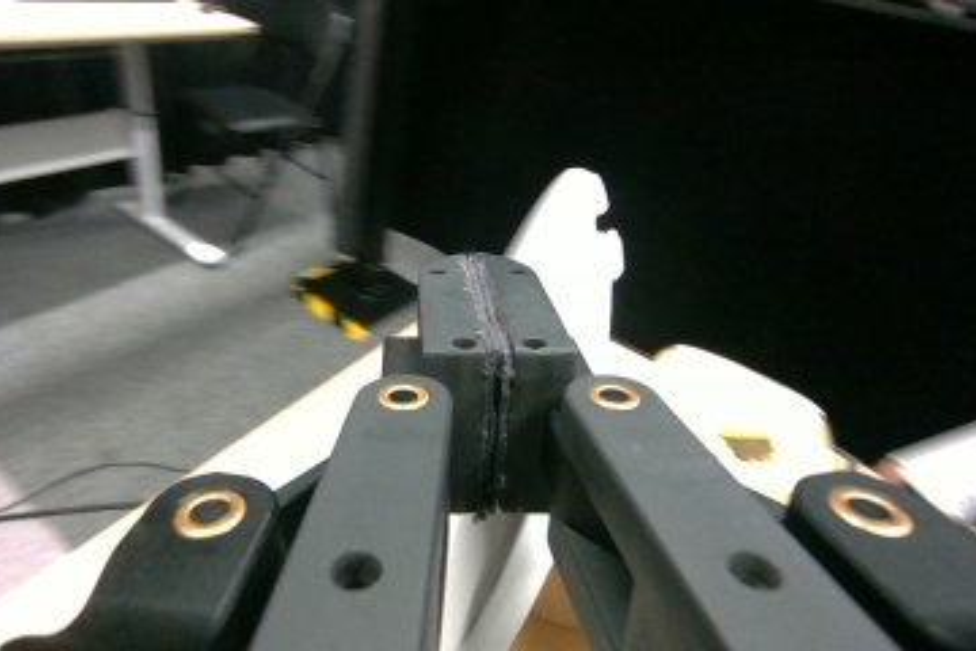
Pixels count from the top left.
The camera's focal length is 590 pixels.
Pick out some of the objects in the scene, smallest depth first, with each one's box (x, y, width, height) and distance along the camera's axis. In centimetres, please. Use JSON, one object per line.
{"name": "white and yellow object", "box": [653, 344, 201, 161], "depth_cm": 49.8}
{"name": "yellow and black object", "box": [290, 255, 128, 87], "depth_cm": 185.3}
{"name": "black chair", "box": [179, 0, 173, 241], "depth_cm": 203.0}

